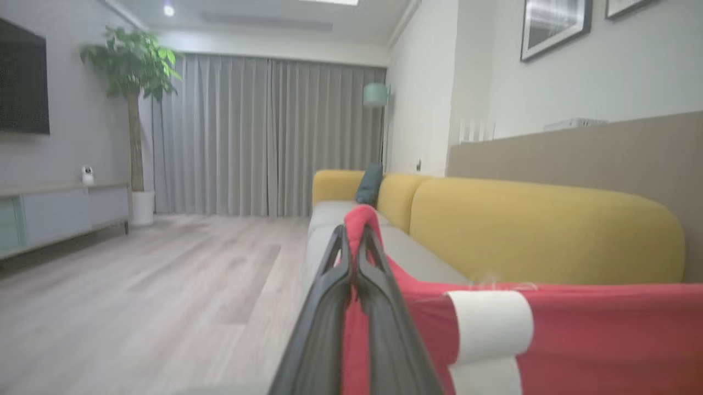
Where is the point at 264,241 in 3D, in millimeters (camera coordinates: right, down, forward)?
(-809, 301, 2530)

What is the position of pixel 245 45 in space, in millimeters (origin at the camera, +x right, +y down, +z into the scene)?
(-1340, -2087, 3350)

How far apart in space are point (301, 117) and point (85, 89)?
85.15 inches

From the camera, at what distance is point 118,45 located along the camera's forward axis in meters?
2.493

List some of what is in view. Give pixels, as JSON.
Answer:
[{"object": "garment", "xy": [593, 334]}]

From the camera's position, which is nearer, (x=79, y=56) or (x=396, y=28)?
(x=79, y=56)

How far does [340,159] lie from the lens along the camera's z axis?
3.748 metres

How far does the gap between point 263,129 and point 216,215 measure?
131.4cm

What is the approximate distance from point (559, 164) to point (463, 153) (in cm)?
72.9

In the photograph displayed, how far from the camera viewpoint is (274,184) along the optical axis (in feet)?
11.995

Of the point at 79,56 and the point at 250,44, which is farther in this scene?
the point at 250,44

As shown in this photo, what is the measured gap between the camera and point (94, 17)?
2.337 m

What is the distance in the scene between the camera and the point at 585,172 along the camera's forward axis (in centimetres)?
88.5

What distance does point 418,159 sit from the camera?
2.409m

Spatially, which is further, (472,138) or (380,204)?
(380,204)

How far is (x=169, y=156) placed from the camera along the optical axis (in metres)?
3.384

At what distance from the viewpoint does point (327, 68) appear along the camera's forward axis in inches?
139.70

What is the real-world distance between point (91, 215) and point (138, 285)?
3.553 feet
